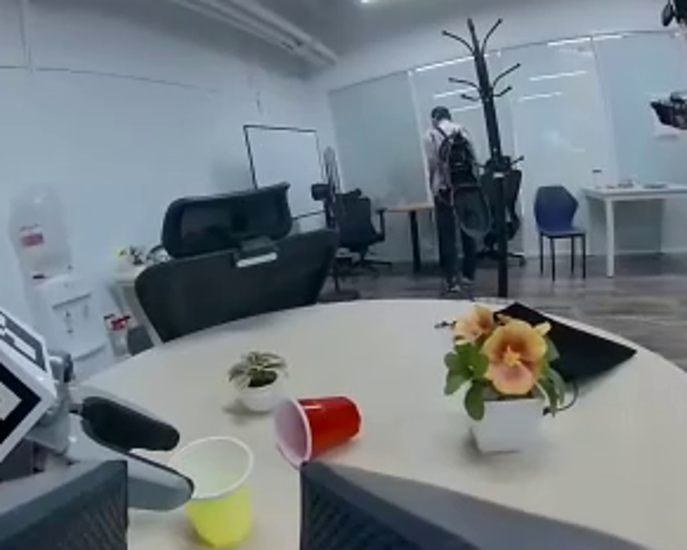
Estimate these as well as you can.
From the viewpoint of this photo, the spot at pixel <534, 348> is 0.318 m away.
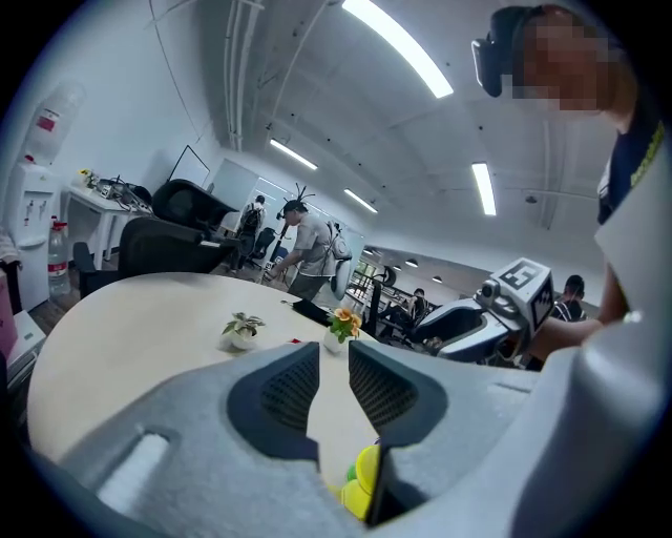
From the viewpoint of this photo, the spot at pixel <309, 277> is 1.494 m away.
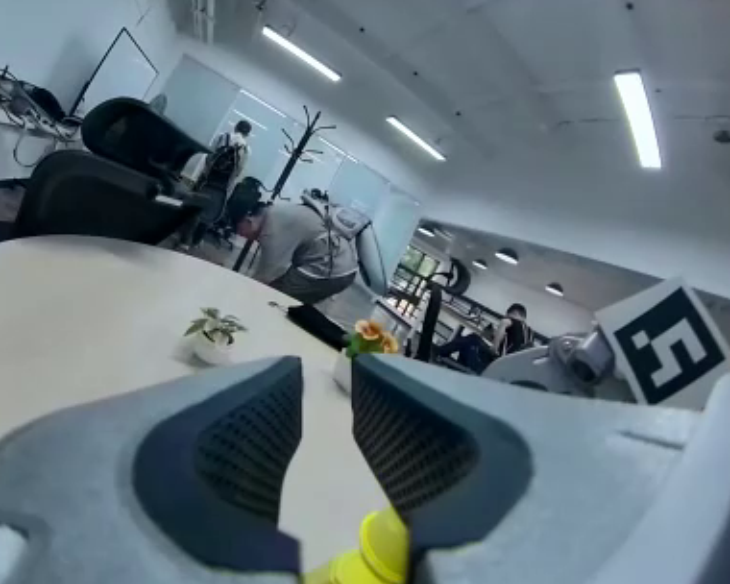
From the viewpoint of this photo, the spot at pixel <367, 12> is 2.605 m away.
